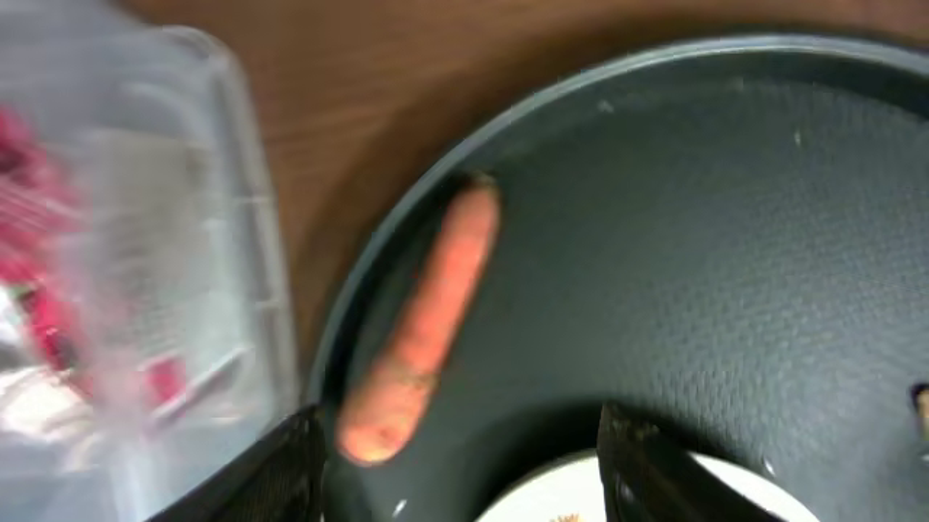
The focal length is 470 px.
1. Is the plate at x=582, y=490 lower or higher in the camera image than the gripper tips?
In the camera image, the plate at x=582, y=490 appears lower than the gripper tips.
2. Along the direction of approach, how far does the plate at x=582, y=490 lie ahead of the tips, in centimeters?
Roughly 7.3 cm.
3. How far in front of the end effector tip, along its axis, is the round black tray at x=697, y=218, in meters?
That'd be 0.117 m.
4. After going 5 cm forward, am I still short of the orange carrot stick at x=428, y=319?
yes
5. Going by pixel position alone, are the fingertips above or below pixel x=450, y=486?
The fingertips appear above pixel x=450, y=486 in the camera image.
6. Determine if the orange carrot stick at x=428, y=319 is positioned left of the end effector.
yes
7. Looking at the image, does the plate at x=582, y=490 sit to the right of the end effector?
yes
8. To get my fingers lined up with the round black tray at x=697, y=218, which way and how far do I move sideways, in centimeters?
I'd say 9.9 cm right.
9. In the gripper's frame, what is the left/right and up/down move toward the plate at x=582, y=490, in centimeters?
Move the gripper 5.4 cm right and 11.3 cm down.
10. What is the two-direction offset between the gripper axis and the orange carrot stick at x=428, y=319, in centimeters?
It's 1.4 cm left and 3.3 cm down.
